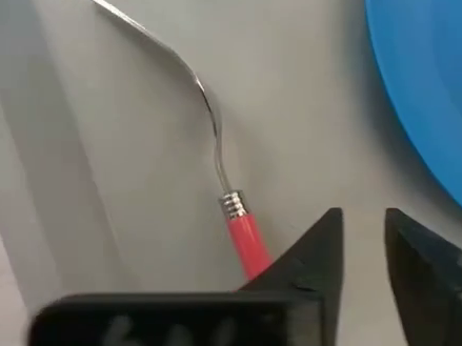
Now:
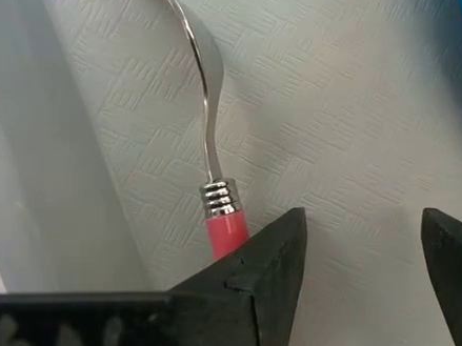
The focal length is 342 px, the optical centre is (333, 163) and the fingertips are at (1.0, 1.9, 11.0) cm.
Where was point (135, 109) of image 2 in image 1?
[154, 143]
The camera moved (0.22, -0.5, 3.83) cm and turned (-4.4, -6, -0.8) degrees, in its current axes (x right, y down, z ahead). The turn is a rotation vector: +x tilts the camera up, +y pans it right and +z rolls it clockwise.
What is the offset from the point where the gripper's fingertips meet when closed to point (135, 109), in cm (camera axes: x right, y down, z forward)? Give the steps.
In image 1: (154, 143)
Lens distortion: small
With the camera's turn undone = (154, 143) rotated by (4.4, 6, 0.8) degrees = (197, 116)
Disparity in x = 197 − 135 = 62 px
Pixels from centre = 197 − 333 = -136 px
Depth = (focal length × move right − pixels from centre × move ahead) / disparity = (342 × 0.22 − (-136) × 3.83) / 62 = (75.24 − (-520.88)) / 62 = 596.12 / 62 = 9.6 cm
Right of the camera = (x − centre x) × depth / focal length = (135 − 333) × 9.6 / 342 = -5.6 cm
Down from the camera = (y − centre y) × depth / focal length = (109 − 163) × 9.6 / 342 = -1.5 cm
From the fingertips = (right, down, depth) − fingertips = (-5.6, -1.5, 9.6) − (1.0, 1.9, 11.0) = (-6.6, -3.4, -1.4) cm
Is that point where the fingertips would close? no
